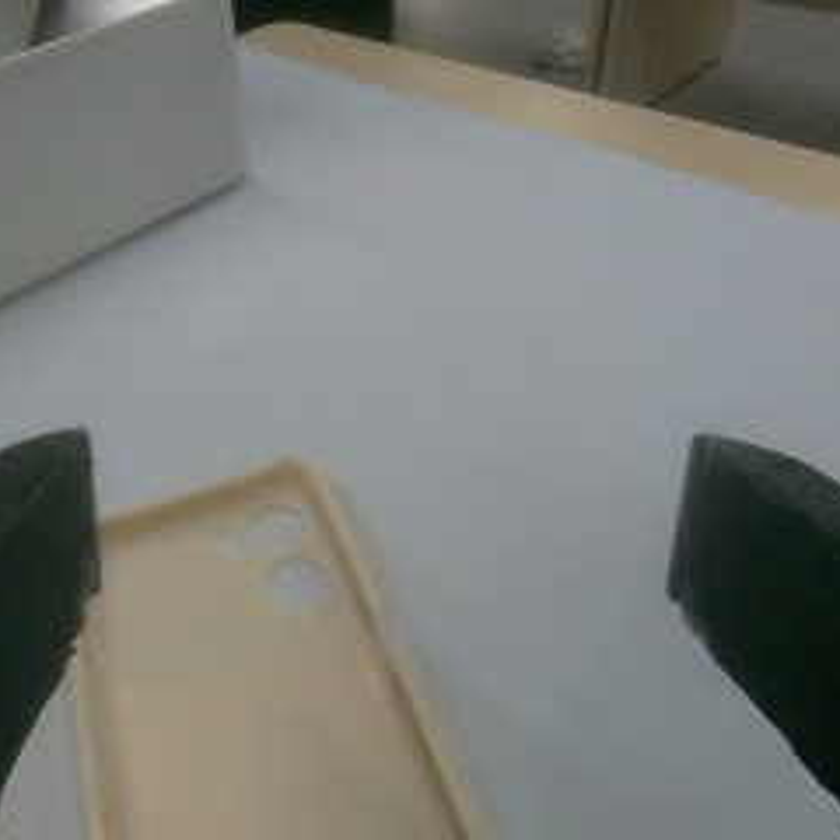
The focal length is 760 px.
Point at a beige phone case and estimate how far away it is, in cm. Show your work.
Position in the image: (260, 736)
Endpoints: (73, 685), (390, 647)
Apparent span = √((390 − 73)² + (685 − 647)²) = 319 px
True span ≈ 8.4 cm
Distance = focal length × true span / apparent span = 760 × 8.4 / 319 = 20.0 cm
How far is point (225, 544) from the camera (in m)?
0.227
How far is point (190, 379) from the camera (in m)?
0.284
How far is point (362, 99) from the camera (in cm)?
43.3
